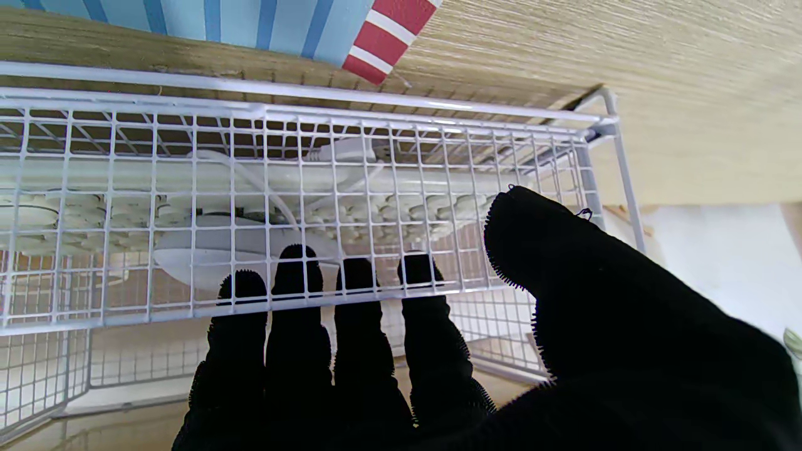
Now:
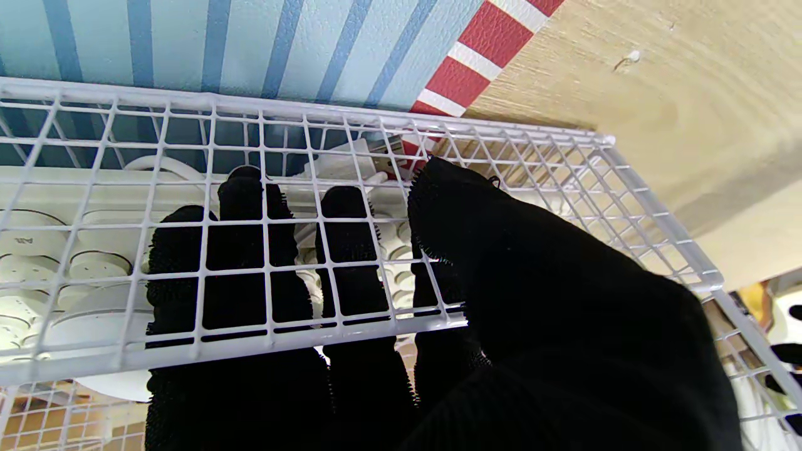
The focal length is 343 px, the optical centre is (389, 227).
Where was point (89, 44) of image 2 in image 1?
out of view
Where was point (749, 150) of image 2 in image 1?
out of view
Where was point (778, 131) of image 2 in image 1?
out of view
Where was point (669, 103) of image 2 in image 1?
out of view
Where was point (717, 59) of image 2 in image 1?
out of view
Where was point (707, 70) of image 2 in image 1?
out of view
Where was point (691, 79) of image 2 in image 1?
out of view
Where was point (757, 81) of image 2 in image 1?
out of view
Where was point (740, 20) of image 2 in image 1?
out of view
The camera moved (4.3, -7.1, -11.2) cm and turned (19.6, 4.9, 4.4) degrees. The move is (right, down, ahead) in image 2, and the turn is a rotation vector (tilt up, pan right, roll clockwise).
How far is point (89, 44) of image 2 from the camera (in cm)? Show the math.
In image 1: out of view, so can't triangulate
Depth: about 8.9 cm
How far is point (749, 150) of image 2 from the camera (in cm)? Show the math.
In image 1: out of view, so can't triangulate
Depth: about 21.1 cm
